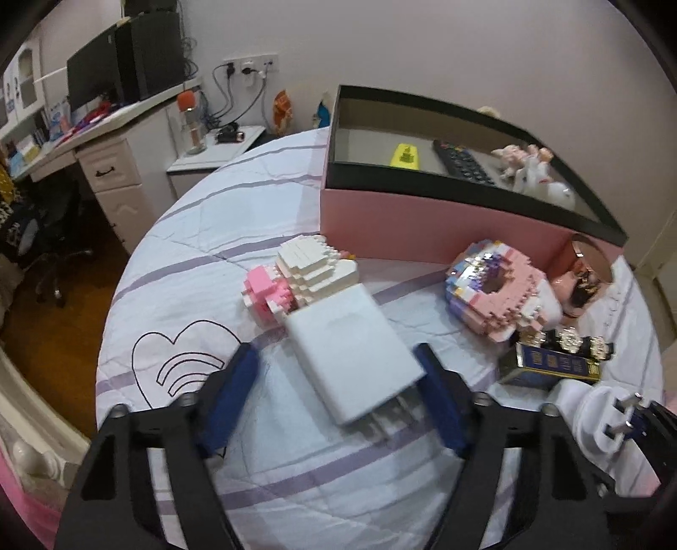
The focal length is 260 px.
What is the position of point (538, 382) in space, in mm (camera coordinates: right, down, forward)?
(110, 56, 99)

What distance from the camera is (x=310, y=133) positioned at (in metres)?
0.278

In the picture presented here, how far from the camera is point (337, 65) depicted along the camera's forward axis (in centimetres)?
78.5

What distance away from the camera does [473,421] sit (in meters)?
0.064

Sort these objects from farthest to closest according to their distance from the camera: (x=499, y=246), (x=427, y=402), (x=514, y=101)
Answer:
1. (x=514, y=101)
2. (x=499, y=246)
3. (x=427, y=402)

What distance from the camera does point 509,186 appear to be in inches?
9.24

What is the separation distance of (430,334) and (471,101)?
118.8cm

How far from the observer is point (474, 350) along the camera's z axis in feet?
0.390

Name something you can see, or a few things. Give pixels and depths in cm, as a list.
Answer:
- white charger block [353, 353]: 9.7 cm

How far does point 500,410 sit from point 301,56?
117.6 centimetres

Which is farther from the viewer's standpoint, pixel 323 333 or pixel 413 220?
pixel 413 220

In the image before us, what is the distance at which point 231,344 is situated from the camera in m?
0.114

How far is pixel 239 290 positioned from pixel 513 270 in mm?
148

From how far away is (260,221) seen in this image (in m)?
0.168

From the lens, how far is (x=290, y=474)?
0.263ft

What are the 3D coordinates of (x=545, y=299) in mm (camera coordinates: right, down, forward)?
(131, 13, 121)

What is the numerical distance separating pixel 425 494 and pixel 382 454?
0.092 feet

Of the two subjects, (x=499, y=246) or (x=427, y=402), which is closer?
(x=427, y=402)
